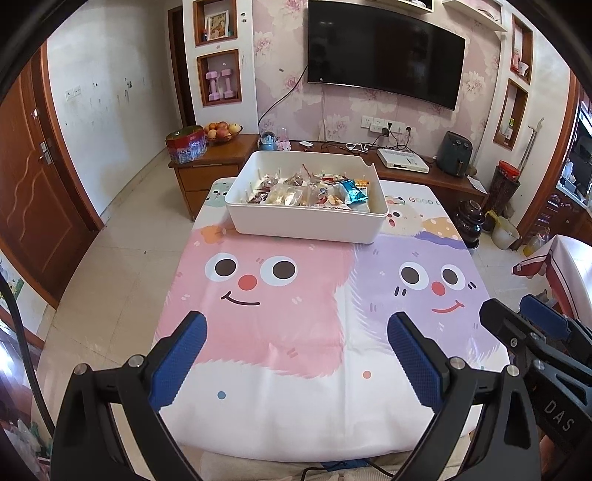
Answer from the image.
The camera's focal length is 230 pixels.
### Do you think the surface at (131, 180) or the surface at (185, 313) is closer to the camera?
the surface at (185, 313)

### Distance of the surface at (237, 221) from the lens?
approximately 44.3 cm

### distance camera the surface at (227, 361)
approximately 30.1 cm

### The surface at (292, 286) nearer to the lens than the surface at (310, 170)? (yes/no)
yes

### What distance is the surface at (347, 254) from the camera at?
approximately 43.6 cm

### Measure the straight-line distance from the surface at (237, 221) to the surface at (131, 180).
approximately 225.9 cm

